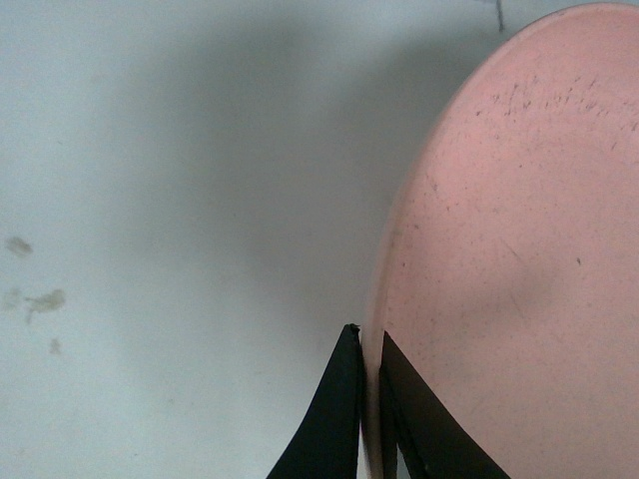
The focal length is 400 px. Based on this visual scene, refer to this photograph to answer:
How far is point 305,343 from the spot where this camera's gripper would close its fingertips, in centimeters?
9.5

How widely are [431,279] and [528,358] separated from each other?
5.0 cm

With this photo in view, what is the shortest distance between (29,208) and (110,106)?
2.50 inches

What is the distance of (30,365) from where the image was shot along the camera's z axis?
0.184m

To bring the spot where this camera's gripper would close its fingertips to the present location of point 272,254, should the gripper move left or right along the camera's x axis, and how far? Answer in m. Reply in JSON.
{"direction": "left", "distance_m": 0.032}

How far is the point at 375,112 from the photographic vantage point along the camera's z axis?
20.8 cm

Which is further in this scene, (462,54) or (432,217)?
(462,54)

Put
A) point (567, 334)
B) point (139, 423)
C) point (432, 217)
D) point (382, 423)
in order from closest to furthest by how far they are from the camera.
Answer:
point (382, 423), point (432, 217), point (567, 334), point (139, 423)

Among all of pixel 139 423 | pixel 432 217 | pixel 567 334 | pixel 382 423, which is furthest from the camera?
pixel 139 423

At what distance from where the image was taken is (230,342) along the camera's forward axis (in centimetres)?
19.0

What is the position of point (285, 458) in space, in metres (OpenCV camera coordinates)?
(-0.005, 0.033, 0.061)

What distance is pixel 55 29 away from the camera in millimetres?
203

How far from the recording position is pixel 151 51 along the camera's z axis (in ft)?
0.672

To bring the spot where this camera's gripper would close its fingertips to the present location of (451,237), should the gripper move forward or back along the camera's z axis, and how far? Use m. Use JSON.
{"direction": "forward", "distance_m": 0.024}

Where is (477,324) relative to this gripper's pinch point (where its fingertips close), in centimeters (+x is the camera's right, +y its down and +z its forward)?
(4.2, 0.4, 2.7)

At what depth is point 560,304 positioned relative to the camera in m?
0.144

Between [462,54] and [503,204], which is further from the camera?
[462,54]

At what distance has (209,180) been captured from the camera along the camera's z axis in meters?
0.198

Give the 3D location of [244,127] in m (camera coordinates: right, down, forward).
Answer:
(-0.038, -0.060, 0.203)

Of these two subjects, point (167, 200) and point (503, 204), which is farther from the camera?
point (167, 200)

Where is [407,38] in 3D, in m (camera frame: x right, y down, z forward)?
(0.048, -0.112, 0.215)

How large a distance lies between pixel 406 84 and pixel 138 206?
152mm

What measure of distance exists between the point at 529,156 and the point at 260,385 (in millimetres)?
150

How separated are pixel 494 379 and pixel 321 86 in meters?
0.160

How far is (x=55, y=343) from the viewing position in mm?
185

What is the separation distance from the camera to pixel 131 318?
18.9 cm

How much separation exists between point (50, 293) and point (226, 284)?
0.083m
